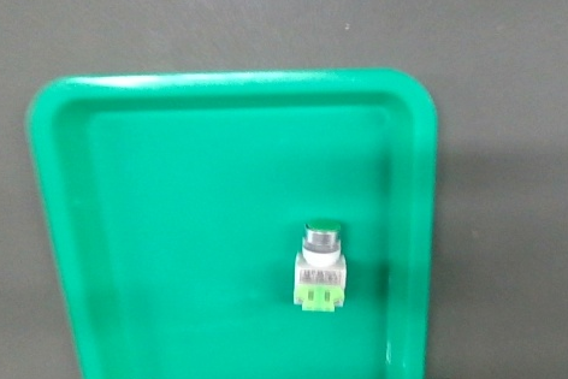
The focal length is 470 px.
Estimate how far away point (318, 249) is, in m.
0.331
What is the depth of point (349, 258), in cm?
36.1
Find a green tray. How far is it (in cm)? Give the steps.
Pixel: (183, 182)
Edge pixels: (61, 282), (429, 272)
Apparent size = sqrt((429 - 61)^2 + (282 - 272)^2) = 368 px
True size ≈ 26.5 cm
Depth = focal length * true size / apparent size = 470 * 26.5 / 368 = 33.8 cm
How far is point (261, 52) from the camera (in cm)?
31.3
